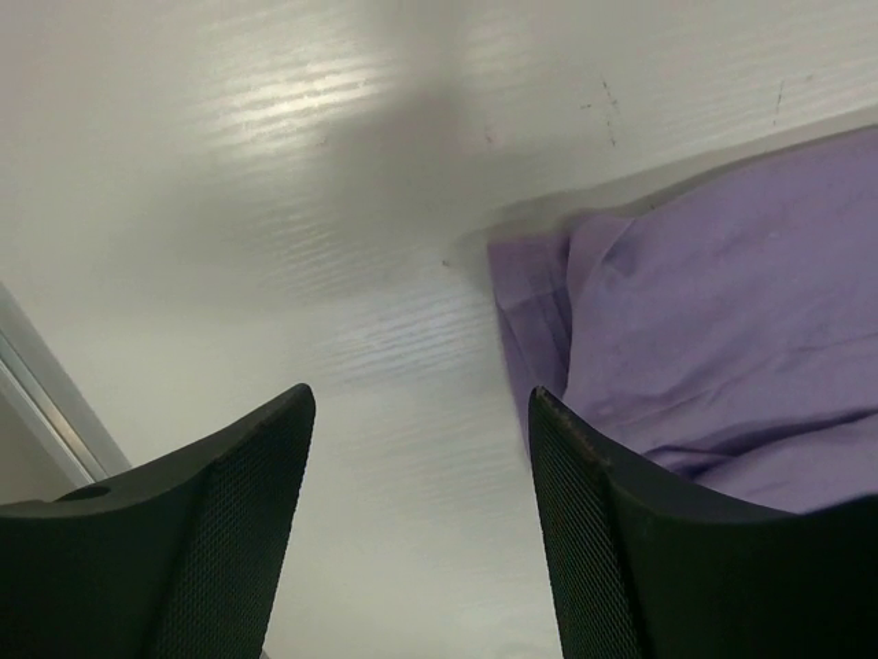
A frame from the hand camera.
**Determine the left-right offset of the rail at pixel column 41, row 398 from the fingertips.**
15 centimeters left

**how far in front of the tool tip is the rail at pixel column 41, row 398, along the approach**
3 centimeters

